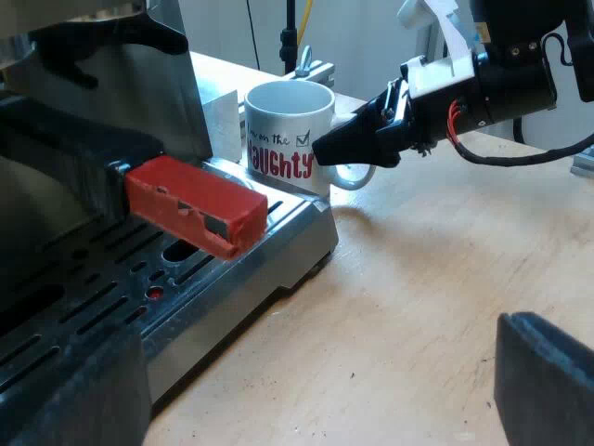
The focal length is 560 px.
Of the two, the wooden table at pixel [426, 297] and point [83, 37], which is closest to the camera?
Point [83, 37]
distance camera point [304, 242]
419 mm
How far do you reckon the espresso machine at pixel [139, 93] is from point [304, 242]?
159 mm
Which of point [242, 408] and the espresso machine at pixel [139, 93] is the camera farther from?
The espresso machine at pixel [139, 93]
